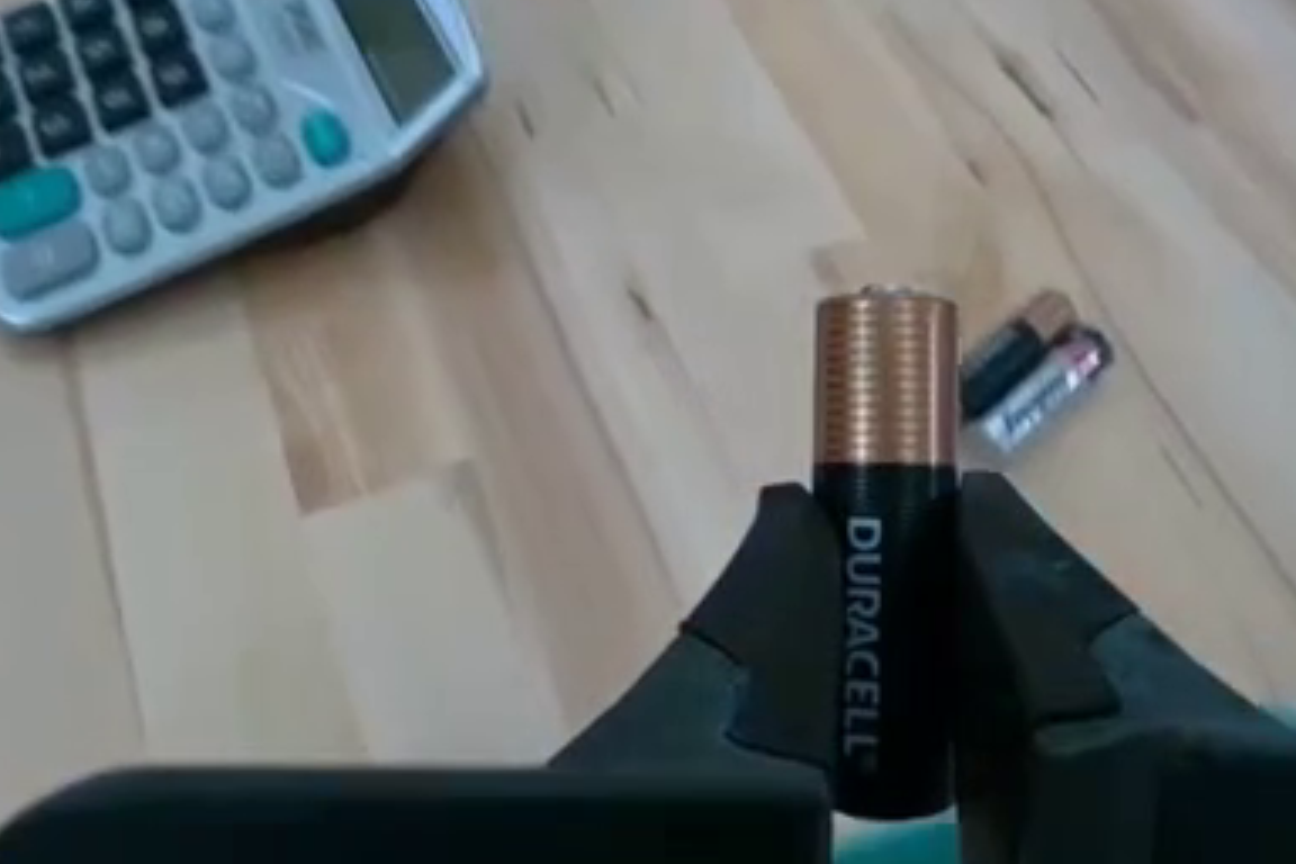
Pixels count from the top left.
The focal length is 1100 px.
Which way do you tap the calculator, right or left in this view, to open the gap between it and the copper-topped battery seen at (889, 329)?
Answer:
left
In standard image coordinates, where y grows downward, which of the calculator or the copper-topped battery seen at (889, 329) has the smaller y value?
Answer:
the calculator
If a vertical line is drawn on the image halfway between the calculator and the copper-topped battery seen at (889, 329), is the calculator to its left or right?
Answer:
left
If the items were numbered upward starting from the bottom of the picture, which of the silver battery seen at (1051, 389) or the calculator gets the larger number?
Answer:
the calculator
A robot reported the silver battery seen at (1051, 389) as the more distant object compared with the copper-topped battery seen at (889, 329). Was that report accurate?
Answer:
yes
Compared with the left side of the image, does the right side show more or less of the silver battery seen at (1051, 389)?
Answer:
more
